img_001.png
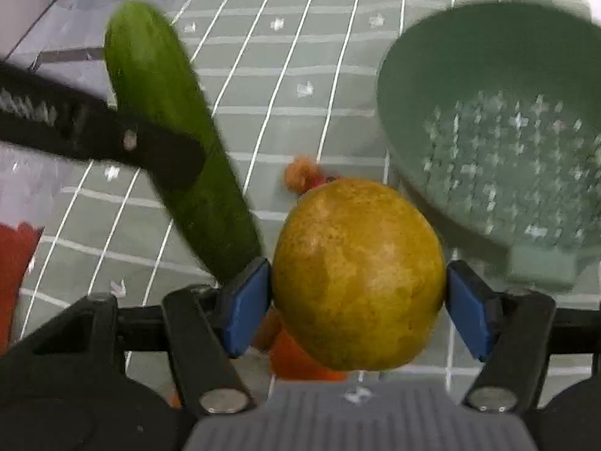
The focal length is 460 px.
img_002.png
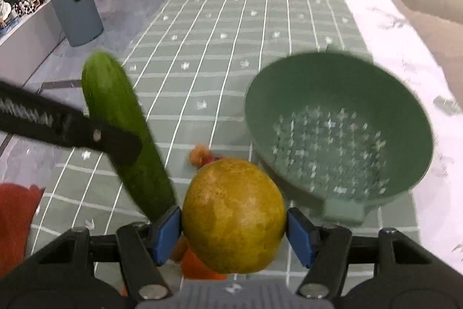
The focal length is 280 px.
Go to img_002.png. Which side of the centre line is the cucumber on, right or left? Left.
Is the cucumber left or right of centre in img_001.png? Left.
